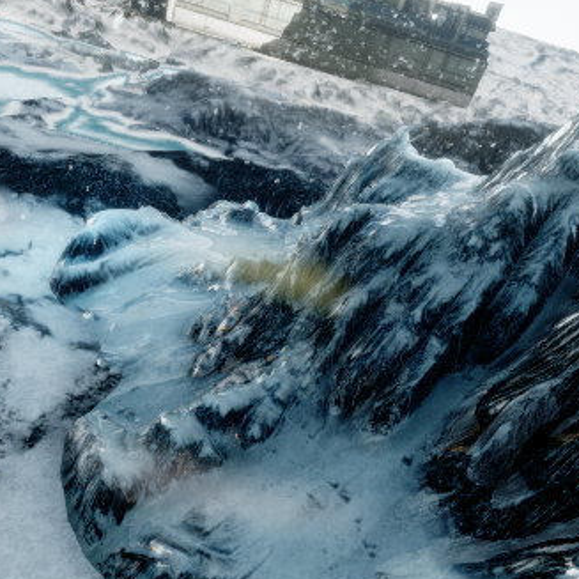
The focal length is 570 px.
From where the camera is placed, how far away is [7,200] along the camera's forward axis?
11.2 meters

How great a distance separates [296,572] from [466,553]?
4.29ft

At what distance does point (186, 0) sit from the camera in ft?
109

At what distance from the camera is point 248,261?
846 cm

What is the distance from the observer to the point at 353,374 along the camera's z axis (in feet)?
17.2

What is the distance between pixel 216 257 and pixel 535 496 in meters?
6.59

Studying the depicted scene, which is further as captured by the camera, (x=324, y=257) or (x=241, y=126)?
(x=241, y=126)

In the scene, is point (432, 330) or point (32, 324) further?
point (32, 324)

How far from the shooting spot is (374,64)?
3551 cm

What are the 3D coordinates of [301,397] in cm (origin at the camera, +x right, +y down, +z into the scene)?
(10, 106, 540)

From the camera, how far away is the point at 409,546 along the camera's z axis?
171 inches

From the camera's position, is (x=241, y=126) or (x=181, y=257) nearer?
(x=181, y=257)

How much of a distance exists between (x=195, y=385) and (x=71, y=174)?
301 inches

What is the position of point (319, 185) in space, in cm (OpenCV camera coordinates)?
(67, -252, 1479)

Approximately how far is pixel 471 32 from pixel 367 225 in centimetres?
4657

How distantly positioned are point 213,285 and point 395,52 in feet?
101

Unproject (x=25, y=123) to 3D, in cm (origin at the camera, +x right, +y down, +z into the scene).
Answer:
(-700, -432, 1500)

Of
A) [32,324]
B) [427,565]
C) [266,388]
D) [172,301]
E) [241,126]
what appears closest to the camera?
[427,565]

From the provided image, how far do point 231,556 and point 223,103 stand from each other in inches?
699

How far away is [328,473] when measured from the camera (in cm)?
493

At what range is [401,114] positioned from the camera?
33.4 m

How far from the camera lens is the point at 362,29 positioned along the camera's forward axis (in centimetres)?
3464

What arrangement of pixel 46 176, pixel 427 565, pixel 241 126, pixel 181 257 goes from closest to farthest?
pixel 427 565, pixel 181 257, pixel 46 176, pixel 241 126
